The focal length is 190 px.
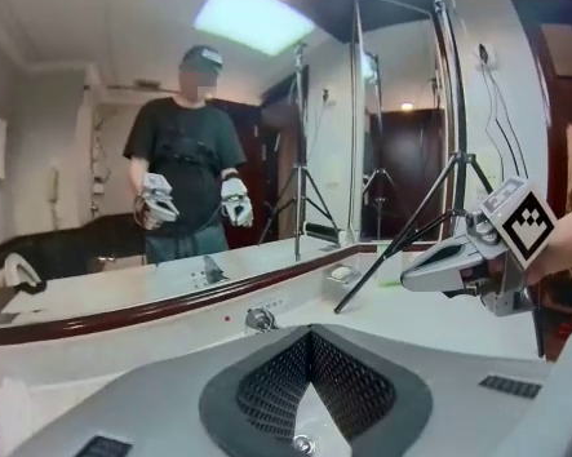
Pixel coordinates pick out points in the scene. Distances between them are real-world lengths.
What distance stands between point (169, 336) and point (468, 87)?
121.3 centimetres

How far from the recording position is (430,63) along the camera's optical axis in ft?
1.994

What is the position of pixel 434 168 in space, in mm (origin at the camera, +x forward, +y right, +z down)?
(710, 662, -275)

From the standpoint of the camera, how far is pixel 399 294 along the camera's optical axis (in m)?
0.537

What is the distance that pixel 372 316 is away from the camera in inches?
17.80

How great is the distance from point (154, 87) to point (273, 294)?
2.147 m

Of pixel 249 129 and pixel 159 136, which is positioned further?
pixel 249 129

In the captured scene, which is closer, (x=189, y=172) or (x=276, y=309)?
(x=276, y=309)

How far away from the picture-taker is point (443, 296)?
494 millimetres

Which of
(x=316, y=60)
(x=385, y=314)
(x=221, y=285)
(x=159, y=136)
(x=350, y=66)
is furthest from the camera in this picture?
(x=316, y=60)

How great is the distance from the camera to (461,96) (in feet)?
0.995

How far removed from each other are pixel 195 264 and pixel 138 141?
0.580 m

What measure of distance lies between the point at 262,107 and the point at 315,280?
176.7 cm

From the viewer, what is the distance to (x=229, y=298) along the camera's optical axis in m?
0.376

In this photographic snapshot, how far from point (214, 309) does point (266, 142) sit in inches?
69.35

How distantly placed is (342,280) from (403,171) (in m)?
0.646

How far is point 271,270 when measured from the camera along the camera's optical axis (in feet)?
1.471

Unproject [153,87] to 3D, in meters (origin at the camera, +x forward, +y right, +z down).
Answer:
(1.420, -1.277, -1.304)

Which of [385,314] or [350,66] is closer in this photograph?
[385,314]

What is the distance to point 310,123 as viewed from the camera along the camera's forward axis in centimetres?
107.5

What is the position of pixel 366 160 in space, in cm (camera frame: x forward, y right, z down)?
(88.8, 39.4, -34.1)

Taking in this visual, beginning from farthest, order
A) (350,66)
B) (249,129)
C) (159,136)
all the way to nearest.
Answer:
(249,129) → (350,66) → (159,136)

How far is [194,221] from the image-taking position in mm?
885
